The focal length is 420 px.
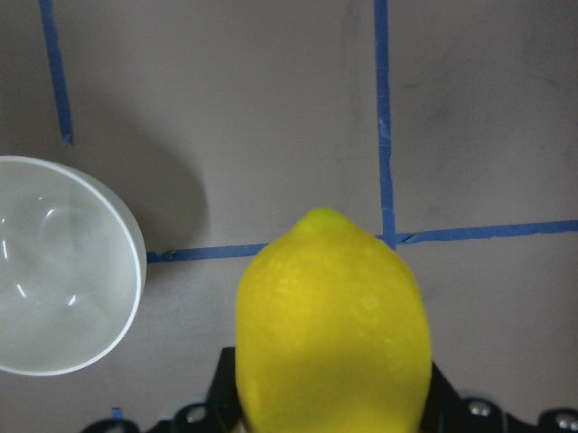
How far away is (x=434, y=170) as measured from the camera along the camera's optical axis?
330mm

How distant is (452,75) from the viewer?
0.314 metres

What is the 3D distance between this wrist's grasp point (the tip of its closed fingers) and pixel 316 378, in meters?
0.045

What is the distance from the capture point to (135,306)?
27.6cm

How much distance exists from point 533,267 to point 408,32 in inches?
8.54

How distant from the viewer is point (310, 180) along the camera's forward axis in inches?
13.05

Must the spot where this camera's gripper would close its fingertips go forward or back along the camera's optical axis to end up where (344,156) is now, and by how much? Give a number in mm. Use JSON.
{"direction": "forward", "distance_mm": 167}

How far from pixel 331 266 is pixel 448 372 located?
0.303 meters

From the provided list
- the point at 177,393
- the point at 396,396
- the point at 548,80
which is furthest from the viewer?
the point at 177,393

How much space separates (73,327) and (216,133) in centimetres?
19.0

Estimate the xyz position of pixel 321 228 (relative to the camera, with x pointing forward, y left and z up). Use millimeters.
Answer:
(143, -11, -4)

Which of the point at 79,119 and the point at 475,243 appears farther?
the point at 475,243

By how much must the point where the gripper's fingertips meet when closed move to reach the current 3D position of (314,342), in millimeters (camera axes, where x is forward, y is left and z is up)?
(-41, 5, 22)

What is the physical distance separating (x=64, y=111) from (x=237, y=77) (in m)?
0.134

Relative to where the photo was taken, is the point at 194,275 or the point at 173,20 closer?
the point at 173,20

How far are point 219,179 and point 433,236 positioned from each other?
0.180 meters

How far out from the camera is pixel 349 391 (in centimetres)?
11.7

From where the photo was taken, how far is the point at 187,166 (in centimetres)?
32.8

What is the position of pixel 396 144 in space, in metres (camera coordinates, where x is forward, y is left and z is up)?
(0.325, -0.082, 0.057)

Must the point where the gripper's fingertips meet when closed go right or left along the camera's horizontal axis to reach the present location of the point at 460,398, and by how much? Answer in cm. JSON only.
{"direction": "right", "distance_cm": 3.5}

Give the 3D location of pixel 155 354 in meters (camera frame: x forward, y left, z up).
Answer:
(0.367, 0.118, -0.119)

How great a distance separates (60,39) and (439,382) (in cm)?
33.0

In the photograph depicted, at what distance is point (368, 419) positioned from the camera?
0.117 meters

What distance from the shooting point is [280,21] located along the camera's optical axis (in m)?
0.303

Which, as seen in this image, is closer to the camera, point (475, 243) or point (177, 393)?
point (475, 243)

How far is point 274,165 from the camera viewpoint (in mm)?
328

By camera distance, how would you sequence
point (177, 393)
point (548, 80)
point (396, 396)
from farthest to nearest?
1. point (177, 393)
2. point (548, 80)
3. point (396, 396)
